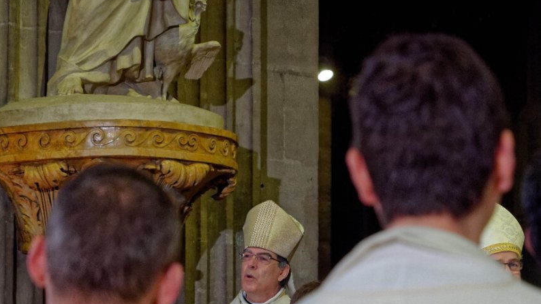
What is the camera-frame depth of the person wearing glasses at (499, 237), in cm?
491.8
